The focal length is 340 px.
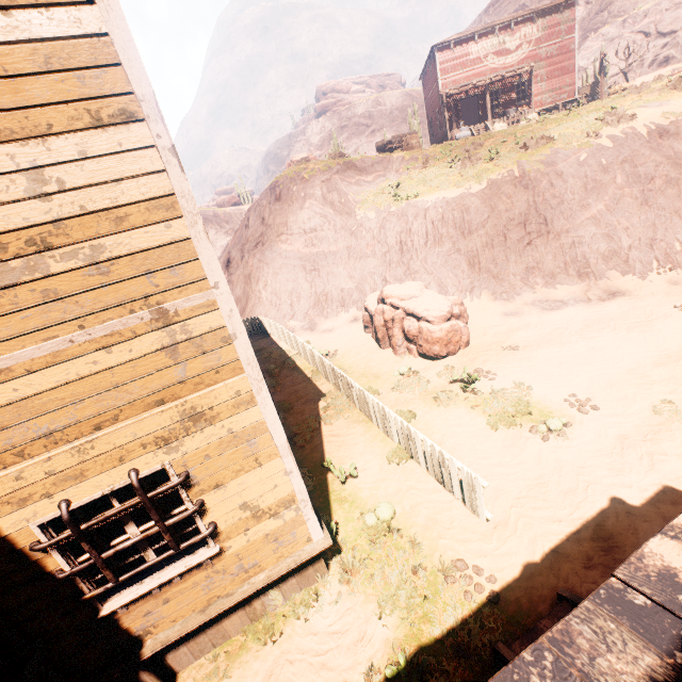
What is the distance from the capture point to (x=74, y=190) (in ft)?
10.0

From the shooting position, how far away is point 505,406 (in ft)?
26.9

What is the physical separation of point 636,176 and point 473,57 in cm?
1969

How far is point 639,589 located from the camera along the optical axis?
1475 mm

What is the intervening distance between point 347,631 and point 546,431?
17.7 feet

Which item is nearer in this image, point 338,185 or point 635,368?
point 635,368

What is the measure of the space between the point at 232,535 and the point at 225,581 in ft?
2.43

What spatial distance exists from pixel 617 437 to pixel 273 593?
698 cm

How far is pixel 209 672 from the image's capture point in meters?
4.86

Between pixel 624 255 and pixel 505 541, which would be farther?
pixel 624 255

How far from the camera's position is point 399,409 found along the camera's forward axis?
9383mm

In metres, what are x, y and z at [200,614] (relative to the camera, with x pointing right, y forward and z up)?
(-1.90, 4.62, -3.70)

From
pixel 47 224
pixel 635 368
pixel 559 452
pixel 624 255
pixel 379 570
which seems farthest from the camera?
pixel 624 255

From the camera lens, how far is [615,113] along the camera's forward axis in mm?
15547

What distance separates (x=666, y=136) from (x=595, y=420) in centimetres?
1429

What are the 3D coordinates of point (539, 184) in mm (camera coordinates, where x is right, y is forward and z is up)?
(8697, 14922, 6831)

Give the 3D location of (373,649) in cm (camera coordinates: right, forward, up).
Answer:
(44, 465, -421)

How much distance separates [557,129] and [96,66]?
71.7 feet

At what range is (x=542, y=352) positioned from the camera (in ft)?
33.7

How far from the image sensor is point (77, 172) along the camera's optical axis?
304 centimetres

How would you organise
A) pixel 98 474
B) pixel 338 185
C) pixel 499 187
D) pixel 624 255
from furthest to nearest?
pixel 338 185, pixel 499 187, pixel 624 255, pixel 98 474

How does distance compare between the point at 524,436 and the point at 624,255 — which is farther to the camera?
the point at 624,255

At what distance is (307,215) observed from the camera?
20031mm
